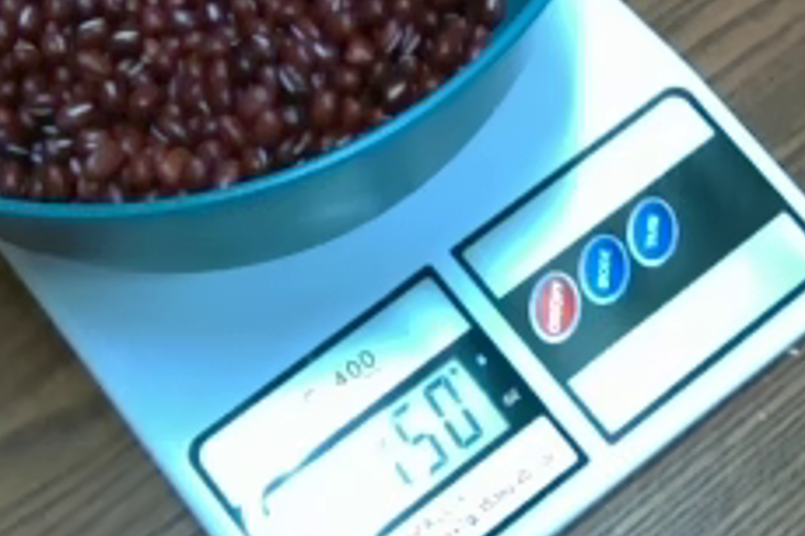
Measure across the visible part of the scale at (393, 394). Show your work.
Real size: about 15.1 cm
Opposite edges: (170, 477), (703, 85)
Apparent size = sqrt((703 - 170)^2 + (477 - 85)^2) = 662 px
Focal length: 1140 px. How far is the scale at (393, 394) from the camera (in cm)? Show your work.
Depth = focal length * real size / apparent size = 1140 * 15.1 / 662 = 26.0 cm
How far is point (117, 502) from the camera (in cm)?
26.2
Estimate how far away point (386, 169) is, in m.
0.189
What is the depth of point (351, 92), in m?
0.228
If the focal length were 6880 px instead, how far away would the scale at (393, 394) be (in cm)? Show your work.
Depth = focal length * real size / apparent size = 6880 * 15.1 / 662 = 156.9 cm
